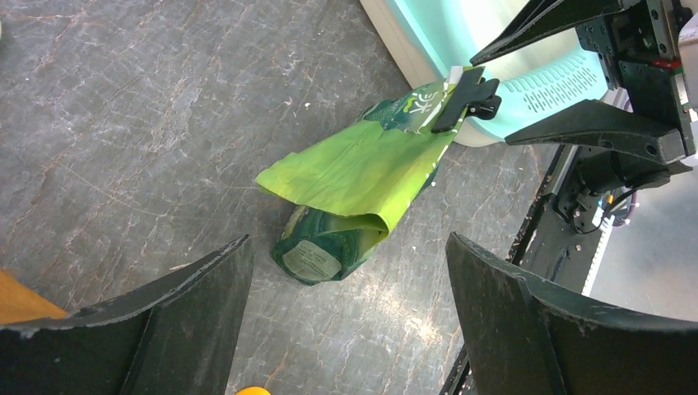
Work out how far the spot at (519, 330) is from the camera's viewpoint.

About 86 mm

Along the viewing direction, how far away is the bag located at (354, 173)?

About 265 mm

What is the depth value of the spot at (556, 363)?

About 71 mm

I need the actual distance from the bag located at (354, 173) to the spot at (310, 38), not the on-screen one.

About 317 mm

Kindly provide the distance between the spot at (286, 65) and the spot at (519, 330).

About 460 mm

camera to the spot at (677, 164) distance pls

About 466 mm

